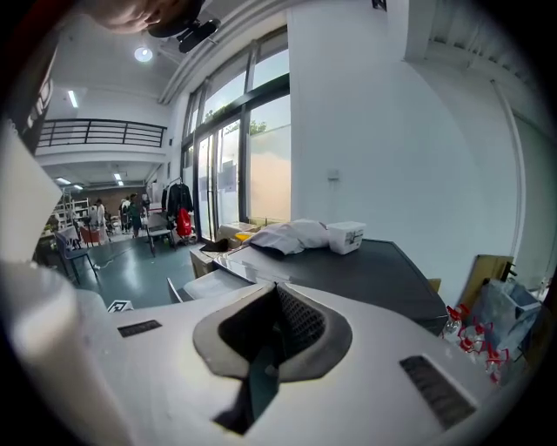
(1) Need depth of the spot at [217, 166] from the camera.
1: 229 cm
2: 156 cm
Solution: 1: 229 cm
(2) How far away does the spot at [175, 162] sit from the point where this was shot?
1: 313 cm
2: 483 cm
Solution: 1: 313 cm
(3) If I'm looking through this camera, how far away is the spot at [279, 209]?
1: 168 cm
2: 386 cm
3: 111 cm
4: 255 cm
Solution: 1: 168 cm
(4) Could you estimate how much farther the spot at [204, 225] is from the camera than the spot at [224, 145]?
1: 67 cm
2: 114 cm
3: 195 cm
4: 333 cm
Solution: 1: 67 cm
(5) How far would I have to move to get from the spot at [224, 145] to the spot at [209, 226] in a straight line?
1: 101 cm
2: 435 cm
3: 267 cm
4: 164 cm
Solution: 4: 164 cm
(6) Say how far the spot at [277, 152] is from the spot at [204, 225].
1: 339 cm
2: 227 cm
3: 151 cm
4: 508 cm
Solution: 2: 227 cm
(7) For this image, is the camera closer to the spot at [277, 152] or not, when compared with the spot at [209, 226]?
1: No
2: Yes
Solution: 2: Yes
